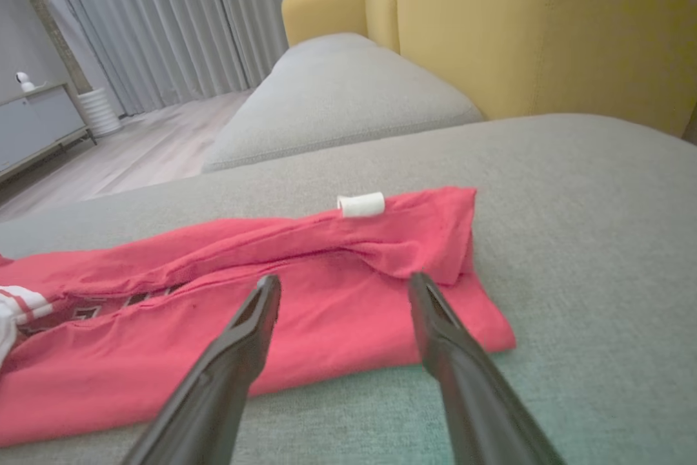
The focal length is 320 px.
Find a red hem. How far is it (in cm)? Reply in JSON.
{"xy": [377, 322], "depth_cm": 16.3}
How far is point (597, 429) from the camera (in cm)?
11.9
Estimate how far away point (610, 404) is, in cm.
12.4
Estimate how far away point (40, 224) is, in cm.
37.5
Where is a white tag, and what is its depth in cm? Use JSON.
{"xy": [362, 205], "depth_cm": 18.2}
